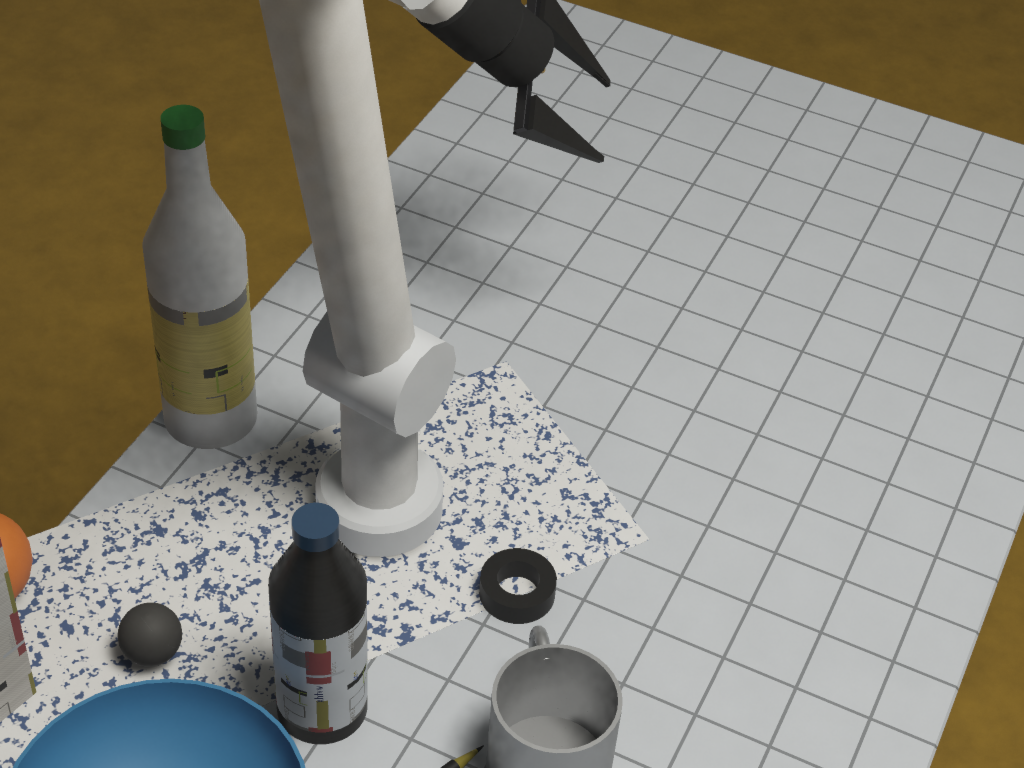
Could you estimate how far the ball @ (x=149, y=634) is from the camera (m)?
Approximately 1.24 meters.

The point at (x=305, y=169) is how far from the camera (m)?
Approximately 1.07 meters.

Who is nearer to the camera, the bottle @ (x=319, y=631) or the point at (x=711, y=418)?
The bottle @ (x=319, y=631).

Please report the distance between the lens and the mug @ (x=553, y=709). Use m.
Approximately 1.25 meters.

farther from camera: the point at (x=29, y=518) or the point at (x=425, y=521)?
The point at (x=29, y=518).

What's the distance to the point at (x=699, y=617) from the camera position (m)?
Approximately 1.33 meters.

